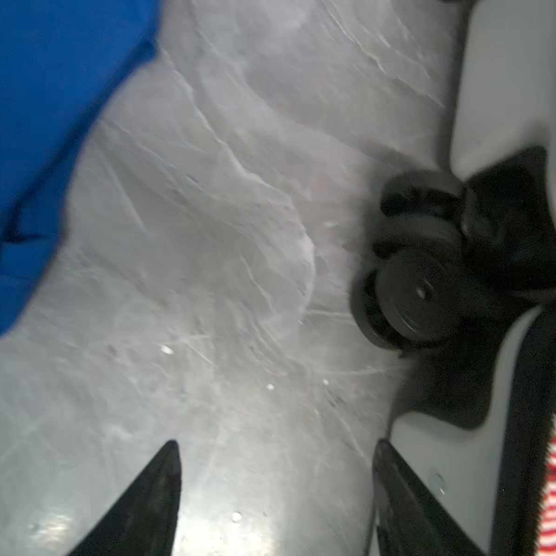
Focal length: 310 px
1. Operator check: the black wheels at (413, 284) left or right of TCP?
right
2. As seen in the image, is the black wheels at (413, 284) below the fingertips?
no
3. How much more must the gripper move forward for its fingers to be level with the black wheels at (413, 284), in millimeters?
114
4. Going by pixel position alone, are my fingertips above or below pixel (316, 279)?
below
